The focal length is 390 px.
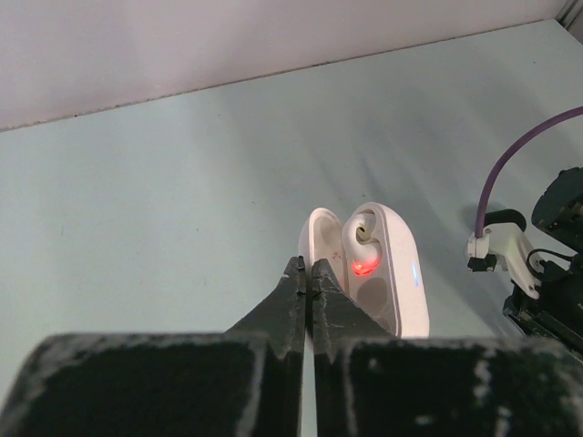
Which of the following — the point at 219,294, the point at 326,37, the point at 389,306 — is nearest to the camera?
the point at 389,306

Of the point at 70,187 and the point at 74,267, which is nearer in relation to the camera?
the point at 74,267

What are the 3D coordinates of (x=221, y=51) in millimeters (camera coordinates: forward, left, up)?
(559, 97, 236)

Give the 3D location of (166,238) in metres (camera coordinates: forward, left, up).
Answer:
(0.470, 0.146, -0.023)

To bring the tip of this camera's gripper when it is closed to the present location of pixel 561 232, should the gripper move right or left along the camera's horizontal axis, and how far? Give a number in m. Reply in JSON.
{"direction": "right", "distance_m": 0.199}

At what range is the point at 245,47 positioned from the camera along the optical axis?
0.569m

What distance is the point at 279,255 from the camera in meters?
0.468

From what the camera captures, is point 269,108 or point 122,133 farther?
point 269,108

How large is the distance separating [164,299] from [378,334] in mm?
390

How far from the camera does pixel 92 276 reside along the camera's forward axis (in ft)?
1.448

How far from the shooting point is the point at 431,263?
47.6cm

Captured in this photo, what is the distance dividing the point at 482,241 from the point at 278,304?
1.056ft

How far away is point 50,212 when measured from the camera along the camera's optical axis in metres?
0.476

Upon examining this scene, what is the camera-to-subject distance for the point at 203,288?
1.453ft

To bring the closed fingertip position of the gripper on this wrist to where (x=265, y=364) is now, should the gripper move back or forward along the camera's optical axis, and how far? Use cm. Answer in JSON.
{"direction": "back", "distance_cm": 10.8}

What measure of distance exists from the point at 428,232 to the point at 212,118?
337 millimetres

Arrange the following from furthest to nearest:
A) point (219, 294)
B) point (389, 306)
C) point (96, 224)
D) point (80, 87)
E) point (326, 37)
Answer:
1. point (326, 37)
2. point (80, 87)
3. point (96, 224)
4. point (219, 294)
5. point (389, 306)

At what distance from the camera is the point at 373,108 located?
0.598 metres

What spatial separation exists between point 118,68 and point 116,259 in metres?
0.253

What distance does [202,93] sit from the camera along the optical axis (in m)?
0.588

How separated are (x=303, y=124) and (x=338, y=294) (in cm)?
49.2

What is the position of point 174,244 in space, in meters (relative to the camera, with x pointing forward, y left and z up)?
(0.466, 0.136, -0.030)

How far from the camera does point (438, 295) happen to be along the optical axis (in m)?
0.456

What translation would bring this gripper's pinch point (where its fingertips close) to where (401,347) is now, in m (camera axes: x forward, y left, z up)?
(-0.115, -0.002, 0.008)

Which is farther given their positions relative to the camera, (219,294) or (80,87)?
(80,87)

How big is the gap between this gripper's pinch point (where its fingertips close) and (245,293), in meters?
0.306

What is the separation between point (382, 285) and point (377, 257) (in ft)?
0.040
